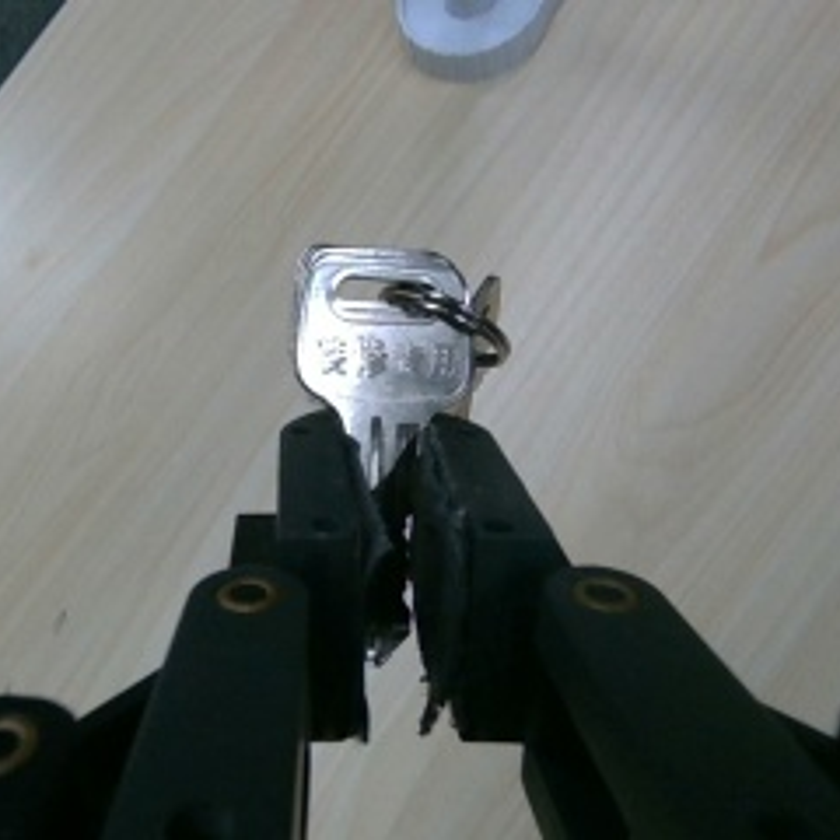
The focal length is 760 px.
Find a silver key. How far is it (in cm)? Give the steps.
Pixel: (383, 358)
Opposite edges: (299, 365), (474, 365)
Span in the image = 474 - 299 = 175 px
Physical span ~ 2.7 cm
Depth = focal length * physical span / span in the image = 760 * 2.7 / 175 = 11.7 cm
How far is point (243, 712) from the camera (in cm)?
5.7
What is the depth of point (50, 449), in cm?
31.7
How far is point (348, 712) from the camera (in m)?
0.08
